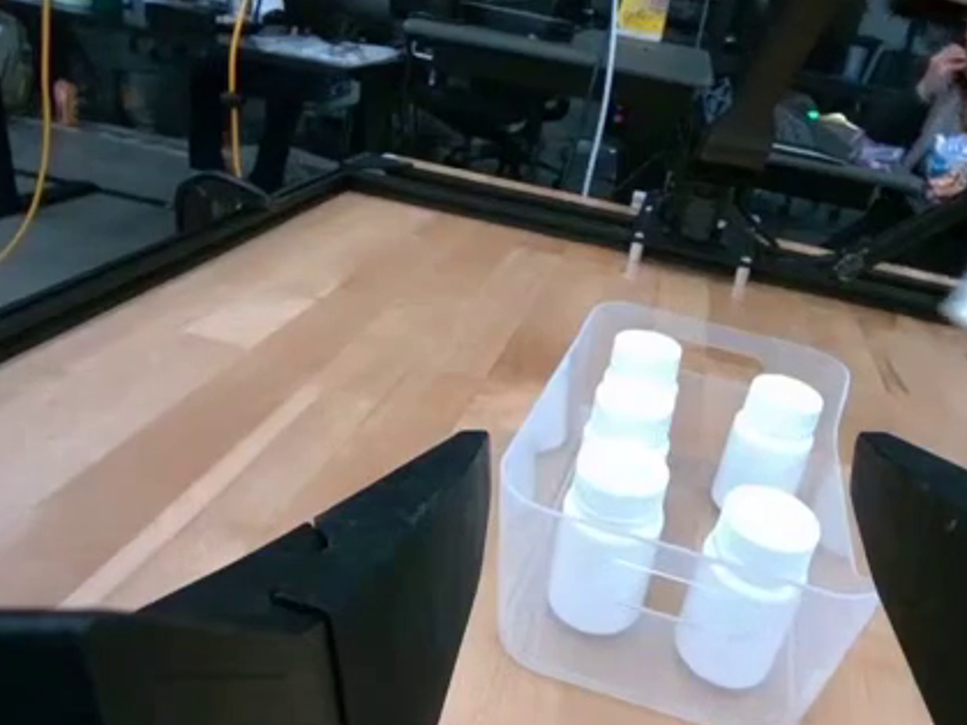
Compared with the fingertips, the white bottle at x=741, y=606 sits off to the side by 4.1 cm to the right.
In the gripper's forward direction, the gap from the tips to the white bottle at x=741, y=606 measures 10.4 cm.
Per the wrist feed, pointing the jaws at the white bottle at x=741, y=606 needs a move down.
